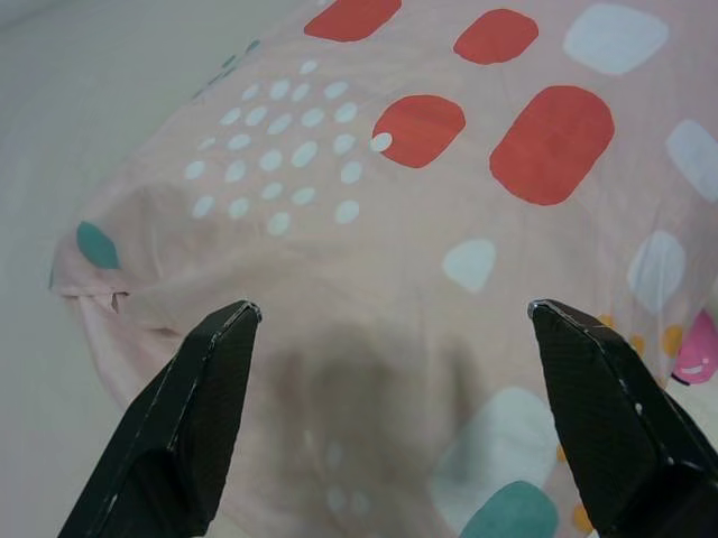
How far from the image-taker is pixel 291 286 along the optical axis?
0.235 metres

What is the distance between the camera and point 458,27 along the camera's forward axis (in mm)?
274

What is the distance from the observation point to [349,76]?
27.2 cm

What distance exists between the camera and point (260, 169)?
0.848 feet

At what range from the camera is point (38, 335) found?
0.394 m

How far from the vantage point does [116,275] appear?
0.333m

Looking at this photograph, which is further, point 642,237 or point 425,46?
point 425,46

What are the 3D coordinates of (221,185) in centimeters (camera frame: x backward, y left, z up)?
(-26.3, 8.2, 5.2)

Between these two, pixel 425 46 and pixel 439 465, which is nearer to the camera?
pixel 439 465

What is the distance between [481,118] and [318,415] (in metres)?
0.183

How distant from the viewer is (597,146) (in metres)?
0.235

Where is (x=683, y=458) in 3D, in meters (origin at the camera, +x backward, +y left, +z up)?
(-0.063, -0.044, -0.025)

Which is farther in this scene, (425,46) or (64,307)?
(64,307)

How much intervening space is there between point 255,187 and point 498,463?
0.186 metres

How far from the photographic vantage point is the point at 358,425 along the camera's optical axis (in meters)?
0.229

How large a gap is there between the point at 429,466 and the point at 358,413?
1.63 inches

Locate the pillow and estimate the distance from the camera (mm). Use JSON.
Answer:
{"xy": [370, 369], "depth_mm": 218}

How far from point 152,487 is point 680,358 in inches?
12.63
